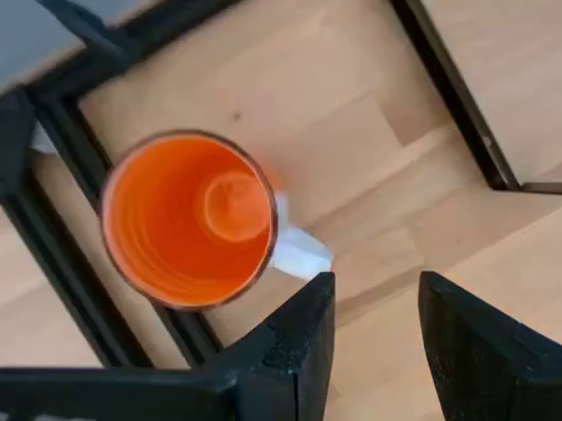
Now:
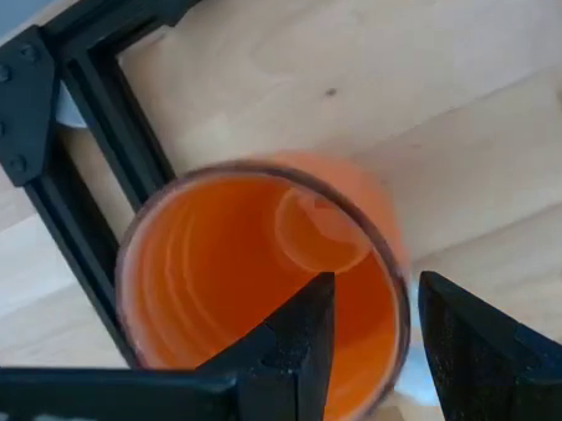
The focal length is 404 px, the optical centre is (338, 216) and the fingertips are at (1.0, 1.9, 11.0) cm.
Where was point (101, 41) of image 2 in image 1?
[69, 92]
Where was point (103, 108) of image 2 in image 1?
[70, 138]
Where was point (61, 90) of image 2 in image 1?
[37, 126]
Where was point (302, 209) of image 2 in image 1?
[224, 191]
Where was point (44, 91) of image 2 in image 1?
[23, 128]
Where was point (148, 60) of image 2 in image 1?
[104, 103]
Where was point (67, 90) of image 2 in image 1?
[42, 126]
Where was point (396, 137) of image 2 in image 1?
[284, 142]
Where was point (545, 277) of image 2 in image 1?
[394, 226]
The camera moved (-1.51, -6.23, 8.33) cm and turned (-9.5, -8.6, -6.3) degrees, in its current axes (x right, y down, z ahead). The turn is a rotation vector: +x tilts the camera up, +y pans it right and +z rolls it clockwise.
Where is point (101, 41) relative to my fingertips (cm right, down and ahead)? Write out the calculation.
In image 1: (69, 92)
Lens distortion: small
Without the rotation = (69, 92) rotated by (9.5, 8.6, 6.3) degrees = (152, 2)
Disparity in x = 152 - 101 = 51 px
Pixels from centre = 152 - 338 = -186 px
Depth = (focal length · move right - pixels from centre · move ahead) / disparity = (404 · (-1.51) - (-186) · 8.33) / 51 = (-610.04 - (-1549.38)) / 51 = 939.34 / 51 = 18.4 cm
Right of the camera ≈ -10.9 cm
Down from the camera ≈ -8.1 cm
Offset = (right, down, depth) - fingertips = (-10.9, -8.1, 18.4) - (1.0, 1.9, 11.0) = (-11.9, -10.0, 7.4) cm
Is that point where the fingertips would close? no
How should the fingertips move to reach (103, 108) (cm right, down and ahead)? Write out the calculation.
In image 1: (70, 138)
Lens distortion: small
Without the rotation = (70, 138) rotated by (9.5, 8.6, 6.3) degrees = (152, 50)
Disparity in y = 50 - 108 = -58 px
Pixels from centre = 50 - 216 = -166 px
Depth = (focal length · move down - pixels from centre · move ahead) / disparity = (404 · (-6.23) - (-166) · 8.33) / (-58) = (-2516.92 - (-1382.78)) / (-58) = -1134.14 / (-58) = 19.6 cm
Right of the camera = (x - centre x) · depth / focal length = (103 - 338) · 19.6 / 404 = -11.4 cm
Down from the camera = (y - centre y) · depth / focal length = (108 - 216) · 19.6 / 404 = -5.2 cm
Offset = (right, down, depth) - fingertips = (-11.4, -5.2, 19.6) - (1.0, 1.9, 11.0) = (-12.4, -7.1, 8.6) cm
Is that point where the fingertips would close? no
